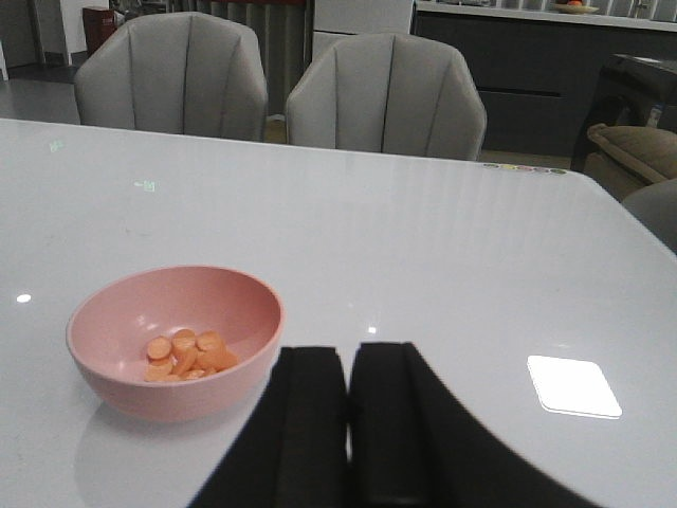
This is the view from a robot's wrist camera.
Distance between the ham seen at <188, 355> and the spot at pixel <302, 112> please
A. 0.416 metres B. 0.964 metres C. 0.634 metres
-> B
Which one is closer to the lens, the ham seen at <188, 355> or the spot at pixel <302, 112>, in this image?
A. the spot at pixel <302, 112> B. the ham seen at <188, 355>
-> B
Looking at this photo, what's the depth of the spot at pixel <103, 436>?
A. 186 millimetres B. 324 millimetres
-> B
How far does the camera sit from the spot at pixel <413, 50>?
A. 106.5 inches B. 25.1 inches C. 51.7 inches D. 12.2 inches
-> C
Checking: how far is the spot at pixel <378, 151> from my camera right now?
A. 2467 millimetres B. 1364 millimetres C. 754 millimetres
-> B
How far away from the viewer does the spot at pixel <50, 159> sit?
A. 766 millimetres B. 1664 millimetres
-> A
